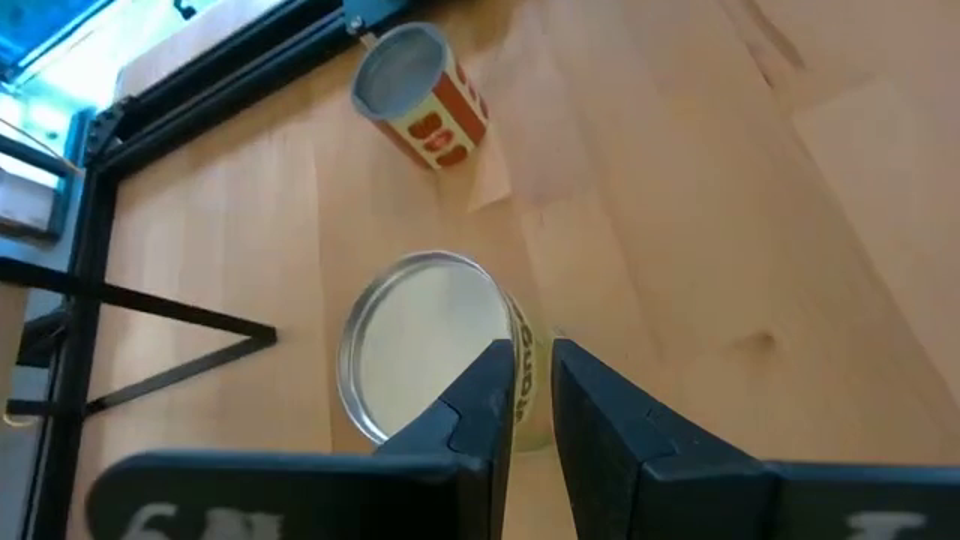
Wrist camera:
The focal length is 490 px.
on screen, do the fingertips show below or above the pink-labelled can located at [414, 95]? The fingertips appear below the pink-labelled can located at [414, 95] in the picture.
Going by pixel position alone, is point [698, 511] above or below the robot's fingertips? Point [698, 511] appears below the robot's fingertips in the shot.
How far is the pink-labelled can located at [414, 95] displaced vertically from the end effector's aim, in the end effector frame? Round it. Should be 6 cm up.
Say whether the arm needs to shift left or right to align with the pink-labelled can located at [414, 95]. Left, I think.
